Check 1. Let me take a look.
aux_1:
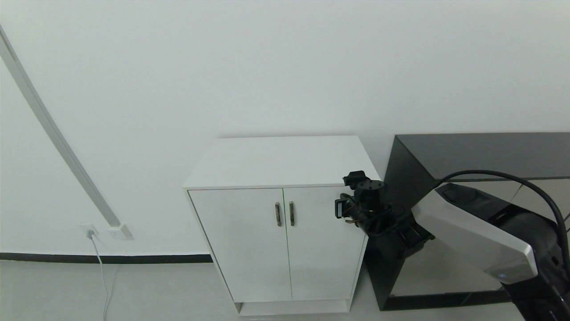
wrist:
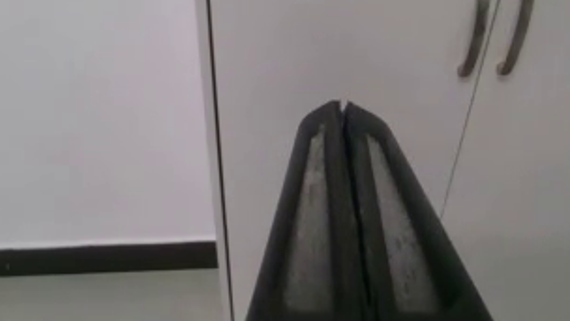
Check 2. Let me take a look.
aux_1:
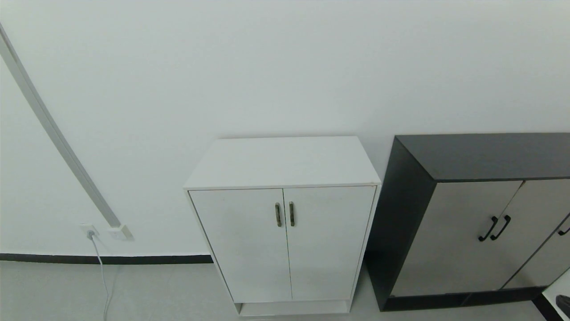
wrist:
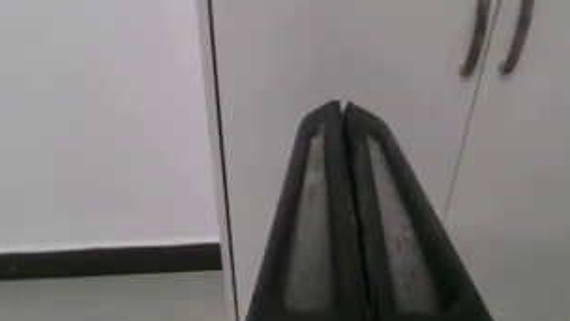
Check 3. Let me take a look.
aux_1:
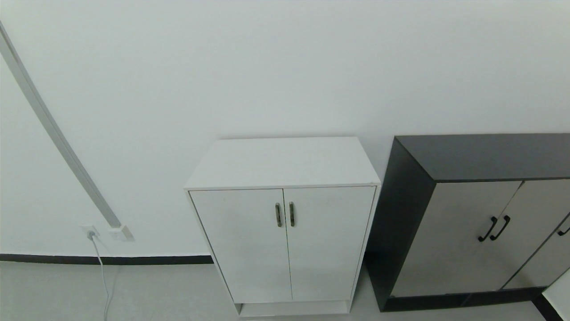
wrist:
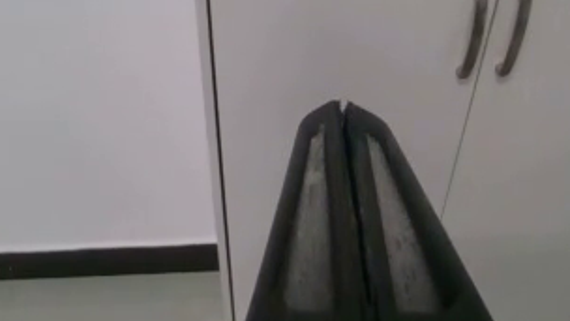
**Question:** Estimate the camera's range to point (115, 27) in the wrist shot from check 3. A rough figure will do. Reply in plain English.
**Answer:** It's 28 inches away.

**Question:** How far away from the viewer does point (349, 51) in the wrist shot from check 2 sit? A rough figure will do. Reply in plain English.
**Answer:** Approximately 19 inches.

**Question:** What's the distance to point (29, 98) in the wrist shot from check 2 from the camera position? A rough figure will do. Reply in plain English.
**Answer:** 31 inches, roughly.

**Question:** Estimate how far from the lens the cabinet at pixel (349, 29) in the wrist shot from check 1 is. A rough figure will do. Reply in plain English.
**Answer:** It's about 18 inches away.

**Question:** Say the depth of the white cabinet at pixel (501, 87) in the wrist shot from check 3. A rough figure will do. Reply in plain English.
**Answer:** The camera is 21 inches from the white cabinet at pixel (501, 87) in the wrist shot from check 3.

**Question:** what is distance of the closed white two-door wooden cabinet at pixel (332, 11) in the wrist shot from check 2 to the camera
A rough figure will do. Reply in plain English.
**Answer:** Around 18 inches.

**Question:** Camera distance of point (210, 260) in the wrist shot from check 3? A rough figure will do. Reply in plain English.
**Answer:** Maybe 40 inches.

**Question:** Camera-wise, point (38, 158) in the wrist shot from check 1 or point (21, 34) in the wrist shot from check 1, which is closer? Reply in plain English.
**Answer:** Should be point (21, 34) in the wrist shot from check 1.

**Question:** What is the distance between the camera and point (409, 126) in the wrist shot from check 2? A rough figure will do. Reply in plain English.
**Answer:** 21 inches from the camera.

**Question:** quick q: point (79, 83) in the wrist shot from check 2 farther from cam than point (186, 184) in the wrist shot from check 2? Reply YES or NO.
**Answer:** NO

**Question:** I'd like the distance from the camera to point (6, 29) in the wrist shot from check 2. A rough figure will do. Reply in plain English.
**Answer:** The camera is 28 inches from point (6, 29) in the wrist shot from check 2.

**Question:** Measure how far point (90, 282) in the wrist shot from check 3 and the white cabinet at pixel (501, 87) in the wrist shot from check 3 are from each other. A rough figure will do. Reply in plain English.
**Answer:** Straight line: 29 inches.

